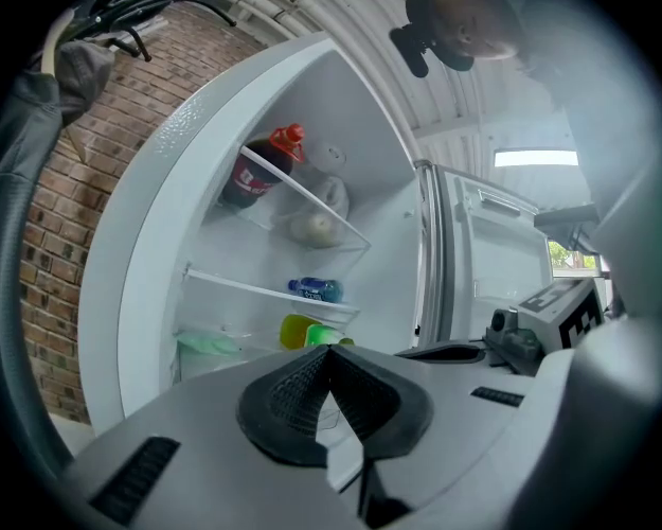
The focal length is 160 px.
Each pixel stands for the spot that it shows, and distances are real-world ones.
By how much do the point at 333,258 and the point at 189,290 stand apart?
44.1cm

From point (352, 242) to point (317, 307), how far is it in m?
0.249

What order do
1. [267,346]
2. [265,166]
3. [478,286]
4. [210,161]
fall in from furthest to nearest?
[267,346], [478,286], [265,166], [210,161]

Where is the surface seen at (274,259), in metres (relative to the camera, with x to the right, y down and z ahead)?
(-0.192, -0.020, 0.527)

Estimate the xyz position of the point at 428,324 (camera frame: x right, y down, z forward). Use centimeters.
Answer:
(21.8, 13.4, 31.3)

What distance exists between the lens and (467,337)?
0.263 meters

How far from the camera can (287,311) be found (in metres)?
0.556

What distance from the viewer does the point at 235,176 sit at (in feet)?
0.888

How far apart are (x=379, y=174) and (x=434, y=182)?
166mm

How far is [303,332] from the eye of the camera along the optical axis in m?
0.414

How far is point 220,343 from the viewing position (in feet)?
0.936

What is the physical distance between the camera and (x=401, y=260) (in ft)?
1.307

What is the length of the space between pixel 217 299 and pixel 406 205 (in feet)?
1.975

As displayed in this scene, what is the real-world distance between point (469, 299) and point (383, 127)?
0.440 meters

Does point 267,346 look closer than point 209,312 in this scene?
No

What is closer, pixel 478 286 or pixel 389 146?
pixel 478 286

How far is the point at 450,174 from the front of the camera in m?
0.370

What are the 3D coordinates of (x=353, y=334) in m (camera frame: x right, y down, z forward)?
(0.062, 0.195, 0.424)

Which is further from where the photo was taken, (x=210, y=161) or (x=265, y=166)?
(x=265, y=166)

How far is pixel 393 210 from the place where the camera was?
1.473 feet

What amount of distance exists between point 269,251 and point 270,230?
2.86 inches

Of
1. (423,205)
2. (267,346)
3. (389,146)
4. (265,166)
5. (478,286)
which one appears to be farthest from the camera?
(267,346)

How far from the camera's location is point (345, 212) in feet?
1.688
